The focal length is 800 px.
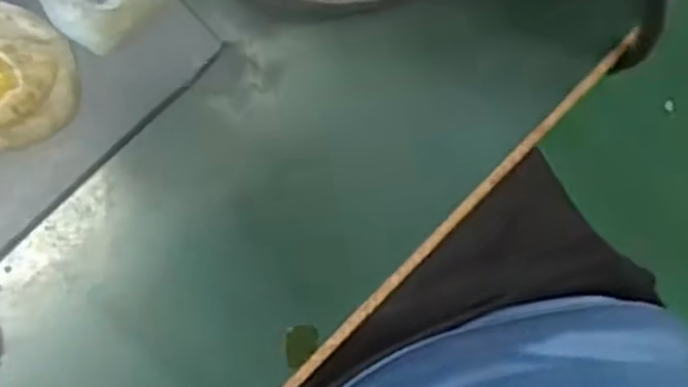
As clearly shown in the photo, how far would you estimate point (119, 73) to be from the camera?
318mm

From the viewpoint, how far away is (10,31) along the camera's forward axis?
0.656ft

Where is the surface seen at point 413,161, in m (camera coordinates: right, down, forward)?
(0.035, -0.018, 0.423)

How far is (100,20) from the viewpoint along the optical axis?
20.8 cm

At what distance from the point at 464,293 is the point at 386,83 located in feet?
0.412

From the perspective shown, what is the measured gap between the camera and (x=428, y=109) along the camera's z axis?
41.7 centimetres

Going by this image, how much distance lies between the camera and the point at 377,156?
419 mm

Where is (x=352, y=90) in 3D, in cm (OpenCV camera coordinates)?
(0.4, -5.4, 40.9)

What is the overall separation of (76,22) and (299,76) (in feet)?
0.635

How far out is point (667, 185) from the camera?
1.153 m

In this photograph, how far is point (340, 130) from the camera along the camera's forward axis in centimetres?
41.2

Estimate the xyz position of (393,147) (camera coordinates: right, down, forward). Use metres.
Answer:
(0.025, -0.025, 0.420)

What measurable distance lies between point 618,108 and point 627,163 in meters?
0.077

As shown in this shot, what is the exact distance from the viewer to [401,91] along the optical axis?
16.38 inches

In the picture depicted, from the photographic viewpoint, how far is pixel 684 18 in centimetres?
110.8

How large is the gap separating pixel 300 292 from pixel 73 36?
0.734 ft
